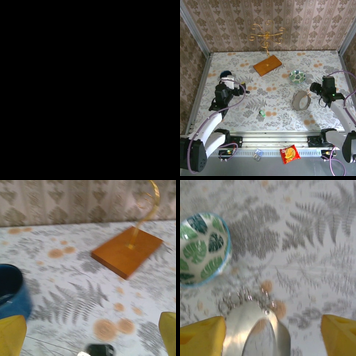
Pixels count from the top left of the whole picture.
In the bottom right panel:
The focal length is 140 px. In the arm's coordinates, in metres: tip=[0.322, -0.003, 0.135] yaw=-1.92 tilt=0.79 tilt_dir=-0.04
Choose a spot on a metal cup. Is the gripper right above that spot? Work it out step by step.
Metal cup: pixel (252, 324)
Going straight down, the gripper lands at: (298, 316)
Offset right in the image ≈ -0.072 m
Offset up in the image ≈ -0.010 m
Image right, in the arm's axes = (cos(yaw), sin(yaw)) = (cos(-1.92), sin(-1.92)) = (-0.342, -0.940)
Image up, in the arm's axes = (-sin(yaw), cos(yaw)) = (0.940, -0.342)
Move = offset right · image right + offset up · image up = -0.072 · (-0.342, -0.940) + (-0.010) · (0.940, -0.342) = (0.015, 0.071) m
Target = tip + move = (0.322, -0.003) + (0.015, 0.071) = (0.337, 0.068) m
Distance to move = √(0.015² + 0.071²) = 0.073 m
Lined up (within 0.02 m)? 0.073 ≥ 0.02, so no
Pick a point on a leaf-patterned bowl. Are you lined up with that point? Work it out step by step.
Leaf-patterned bowl: pixel (197, 253)
Going straight down, the gripper lands at: (298, 316)
Offset right in the image ≈ -0.177 m
Offset up in the image ≈ 0.115 m
Image right, in the arm's axes = (cos(yaw), sin(yaw)) = (cos(-1.92), sin(-1.92)) = (-0.342, -0.940)
Image up, in the arm's axes = (-sin(yaw), cos(yaw)) = (0.940, -0.342)
Move = offset right · image right + offset up · image up = -0.177 · (-0.342, -0.940) + 0.115 · (0.940, -0.342) = (0.169, 0.127) m
Target = tip + move = (0.322, -0.003) + (0.169, 0.127) = (0.491, 0.124) m
Distance to move = √(0.169² + 0.127²) = 0.211 m
Lined up (within 0.02 m)? 0.211 ≥ 0.02, so no
